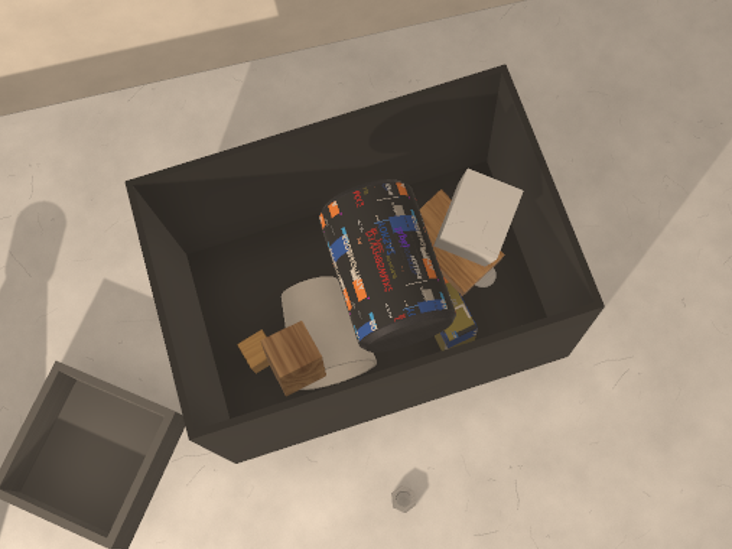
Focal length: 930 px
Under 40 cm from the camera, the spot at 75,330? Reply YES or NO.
NO
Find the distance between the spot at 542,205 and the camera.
approximately 71.1 cm
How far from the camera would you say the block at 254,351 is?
approximately 79.9 cm
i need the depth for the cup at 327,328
approximately 75.7 cm
